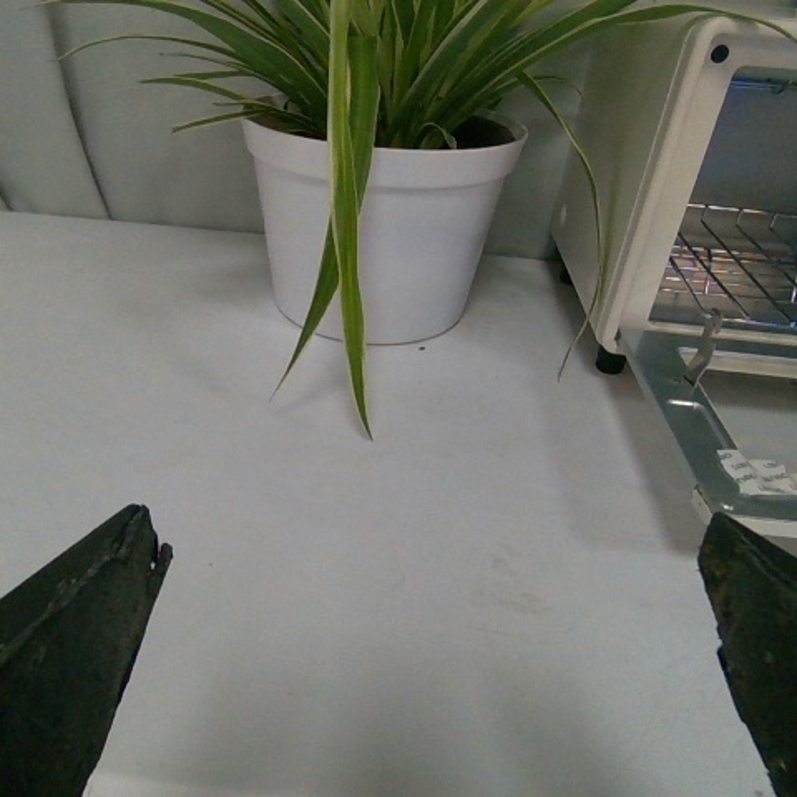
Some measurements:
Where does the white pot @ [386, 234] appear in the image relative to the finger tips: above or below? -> In the image, the white pot @ [386, 234] is above the finger tips.
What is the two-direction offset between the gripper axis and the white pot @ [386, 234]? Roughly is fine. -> Shift 1 cm right and 4 cm down.
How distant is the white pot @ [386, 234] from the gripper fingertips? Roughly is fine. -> It's 30 cm.
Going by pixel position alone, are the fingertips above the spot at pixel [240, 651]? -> Yes.
